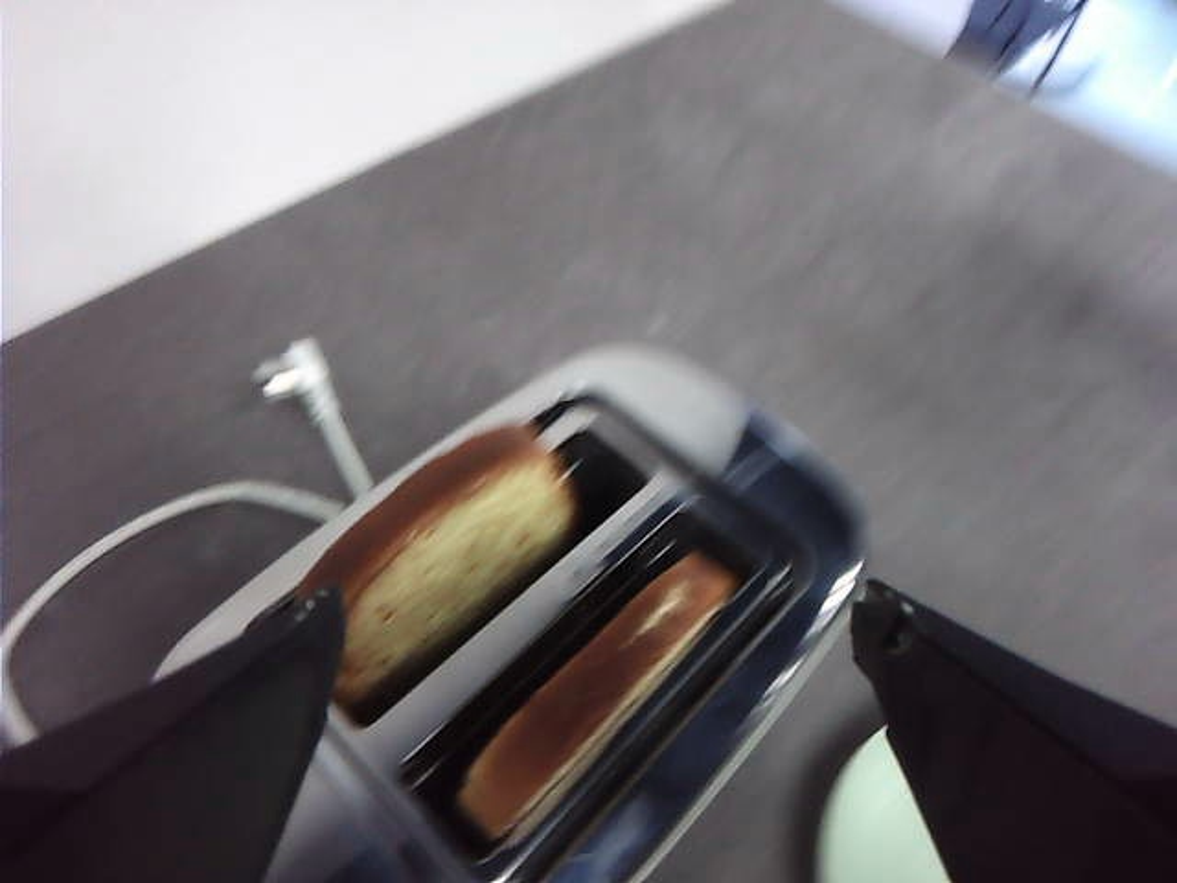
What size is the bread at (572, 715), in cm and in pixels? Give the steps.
Physical span ~ 11.6 cm
Edges: (477, 823), (711, 559)
Span in pixels = sqrt((711 - 477)**2 + (823 - 559)**2) = 353 px
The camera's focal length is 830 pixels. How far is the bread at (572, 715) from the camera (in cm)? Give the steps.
Distance = focal length * physical span / span in pixels = 830 * 11.6 / 353 = 27.3 cm
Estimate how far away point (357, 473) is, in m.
0.520
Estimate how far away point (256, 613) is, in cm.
28.1
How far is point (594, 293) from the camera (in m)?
0.622
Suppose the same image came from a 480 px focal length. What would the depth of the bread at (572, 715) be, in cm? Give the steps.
Distance = focal length * physical span / span in pixels = 480 * 11.6 / 353 = 15.8 cm
